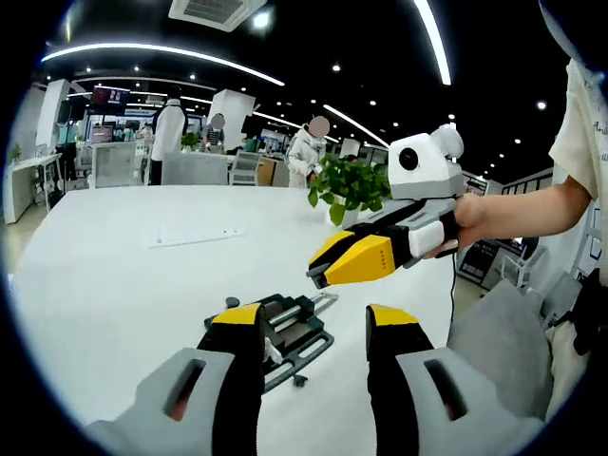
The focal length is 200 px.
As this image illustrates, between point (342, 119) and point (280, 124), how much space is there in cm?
186.3

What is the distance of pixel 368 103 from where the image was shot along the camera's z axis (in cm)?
407.6

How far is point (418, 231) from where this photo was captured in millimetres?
130

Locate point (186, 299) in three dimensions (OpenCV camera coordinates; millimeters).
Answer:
(-208, 132, 269)

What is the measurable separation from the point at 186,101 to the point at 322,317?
661.7cm

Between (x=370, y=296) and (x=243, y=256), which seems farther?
(x=243, y=256)

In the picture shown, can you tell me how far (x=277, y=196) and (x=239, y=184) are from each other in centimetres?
201.4

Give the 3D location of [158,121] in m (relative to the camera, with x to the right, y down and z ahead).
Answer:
(-1.538, -0.997, 1.391)

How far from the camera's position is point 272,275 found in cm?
41.3

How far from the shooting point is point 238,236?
0.547 metres

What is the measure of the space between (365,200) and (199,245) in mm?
595

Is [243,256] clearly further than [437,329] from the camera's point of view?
Yes

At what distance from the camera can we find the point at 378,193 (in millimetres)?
745

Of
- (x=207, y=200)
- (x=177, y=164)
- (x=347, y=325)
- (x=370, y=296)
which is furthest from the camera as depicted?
(x=177, y=164)

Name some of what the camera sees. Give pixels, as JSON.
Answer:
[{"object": "vise", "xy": [284, 334]}]

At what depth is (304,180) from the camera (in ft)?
5.402

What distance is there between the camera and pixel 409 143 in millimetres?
171

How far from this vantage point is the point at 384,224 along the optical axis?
17.9cm
